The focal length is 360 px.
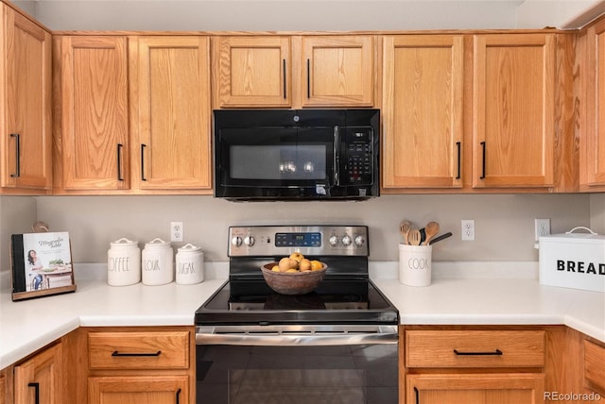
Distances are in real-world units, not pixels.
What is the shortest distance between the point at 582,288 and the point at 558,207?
50 cm

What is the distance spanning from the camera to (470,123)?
5.52 feet

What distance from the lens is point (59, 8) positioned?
1.98 metres

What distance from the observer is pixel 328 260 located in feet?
6.42

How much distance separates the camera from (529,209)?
2012mm

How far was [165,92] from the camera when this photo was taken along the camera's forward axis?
1.68 m

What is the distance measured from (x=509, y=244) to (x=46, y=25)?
2.87 m

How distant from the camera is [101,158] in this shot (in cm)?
168

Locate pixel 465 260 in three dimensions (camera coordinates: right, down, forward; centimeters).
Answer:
(92, 33, 201)

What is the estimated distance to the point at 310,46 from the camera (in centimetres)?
168

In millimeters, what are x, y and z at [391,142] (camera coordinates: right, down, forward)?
(420, -282, 1676)

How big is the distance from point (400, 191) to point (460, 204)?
0.52 metres

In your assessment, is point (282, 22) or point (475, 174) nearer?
point (475, 174)

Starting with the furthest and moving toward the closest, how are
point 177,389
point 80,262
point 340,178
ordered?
point 80,262
point 340,178
point 177,389

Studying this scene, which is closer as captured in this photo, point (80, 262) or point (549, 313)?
point (549, 313)

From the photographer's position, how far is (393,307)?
142 centimetres

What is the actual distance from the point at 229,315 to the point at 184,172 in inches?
28.2

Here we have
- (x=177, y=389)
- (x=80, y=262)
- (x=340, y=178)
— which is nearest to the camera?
(x=177, y=389)

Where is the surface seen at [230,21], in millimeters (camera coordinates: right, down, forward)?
(-405, -1015, 1999)

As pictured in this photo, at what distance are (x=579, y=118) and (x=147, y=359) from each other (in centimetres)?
214

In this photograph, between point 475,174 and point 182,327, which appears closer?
point 182,327

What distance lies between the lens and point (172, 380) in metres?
1.35

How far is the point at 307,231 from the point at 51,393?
125 centimetres
